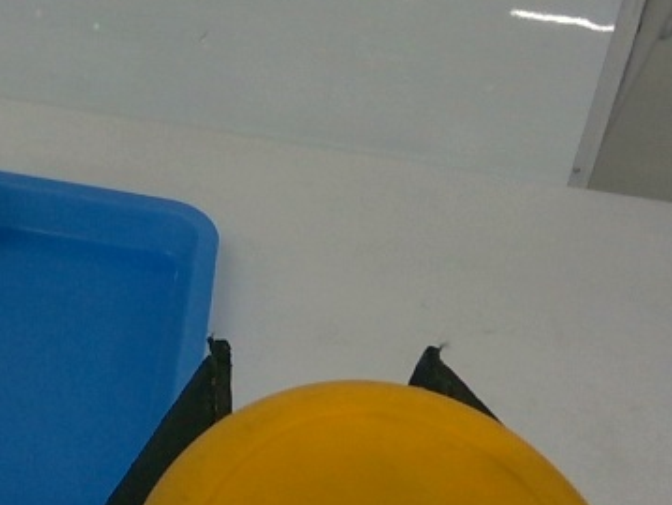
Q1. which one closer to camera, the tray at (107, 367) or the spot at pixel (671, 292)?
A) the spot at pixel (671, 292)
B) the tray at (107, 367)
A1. B)

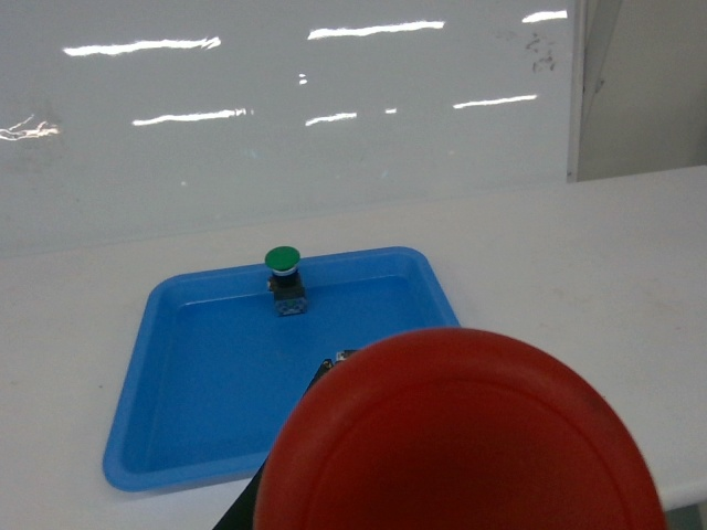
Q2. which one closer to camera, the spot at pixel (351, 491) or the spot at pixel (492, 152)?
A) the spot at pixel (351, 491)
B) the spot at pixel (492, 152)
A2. A)

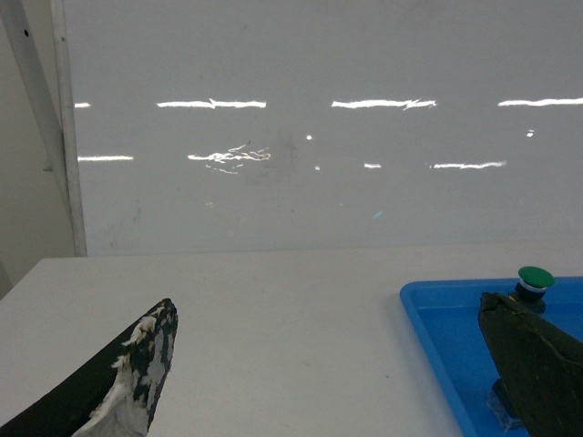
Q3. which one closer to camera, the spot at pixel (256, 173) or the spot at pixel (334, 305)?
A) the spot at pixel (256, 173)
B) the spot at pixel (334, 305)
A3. B)

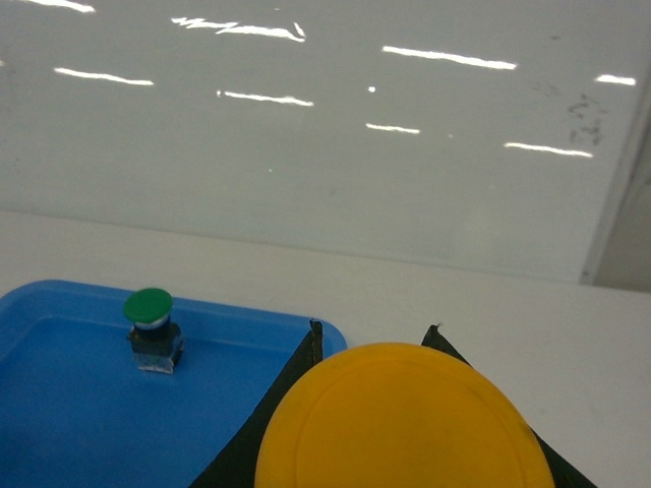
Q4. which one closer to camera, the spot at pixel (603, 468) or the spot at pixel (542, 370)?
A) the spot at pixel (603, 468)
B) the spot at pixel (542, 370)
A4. A)

